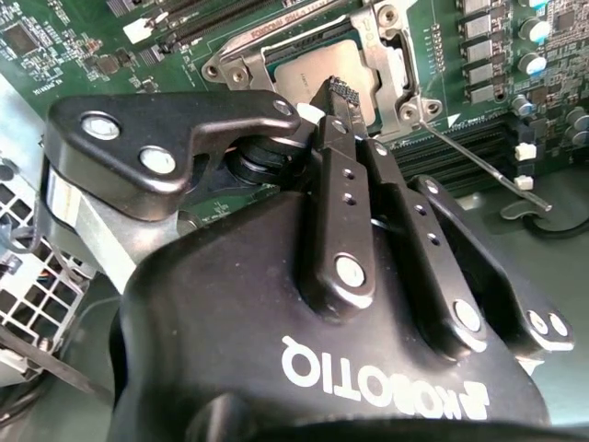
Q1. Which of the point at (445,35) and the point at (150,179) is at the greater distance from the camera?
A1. The point at (445,35)

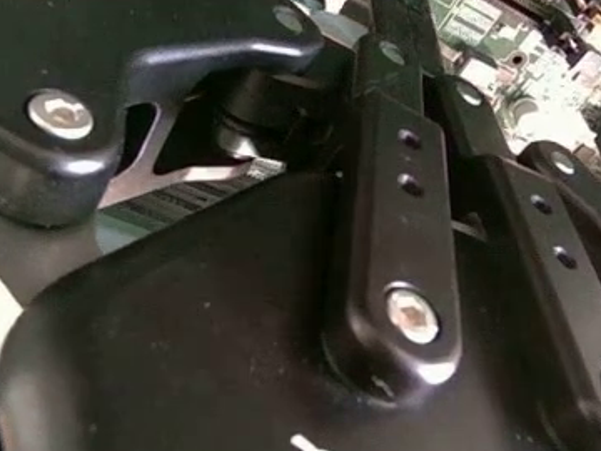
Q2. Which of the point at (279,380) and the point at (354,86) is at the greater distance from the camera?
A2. The point at (354,86)

